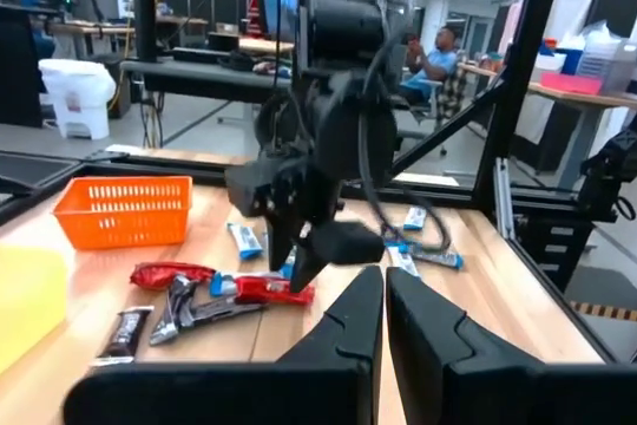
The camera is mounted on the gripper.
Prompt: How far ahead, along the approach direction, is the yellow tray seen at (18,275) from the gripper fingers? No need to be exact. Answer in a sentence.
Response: The forward offset of the yellow tray from the gripper's fingertips along the gripper's axis is 9 inches.

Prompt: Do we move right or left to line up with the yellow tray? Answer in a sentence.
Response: To line up with the yellow tray, the gripper must shift left.

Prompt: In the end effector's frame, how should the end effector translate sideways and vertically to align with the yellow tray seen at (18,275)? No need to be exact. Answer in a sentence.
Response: The in-plane displacement from the gripper axis to the yellow tray seen at (18,275) amounts to 13 inches to the left and 5 inches down.

